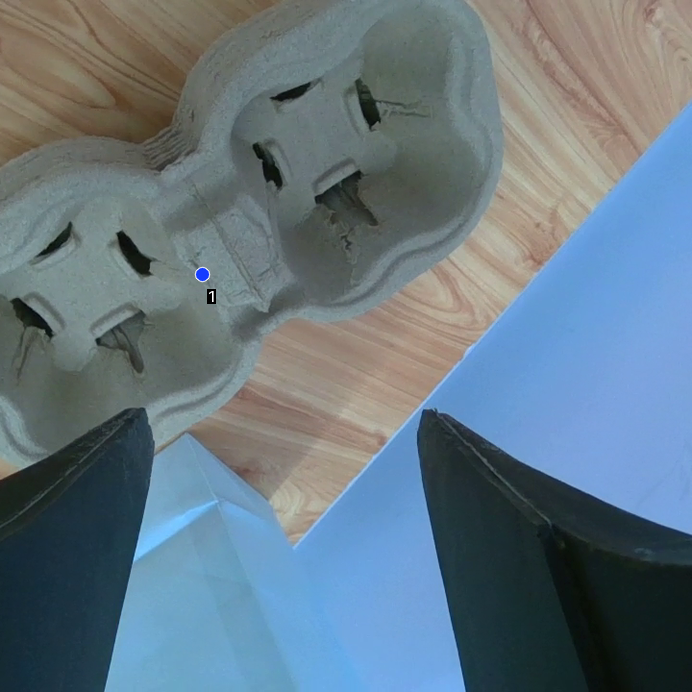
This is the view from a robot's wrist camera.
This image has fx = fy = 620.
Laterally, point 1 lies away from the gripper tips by 3 centimeters left.
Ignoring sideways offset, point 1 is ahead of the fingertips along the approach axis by 7 centimeters.
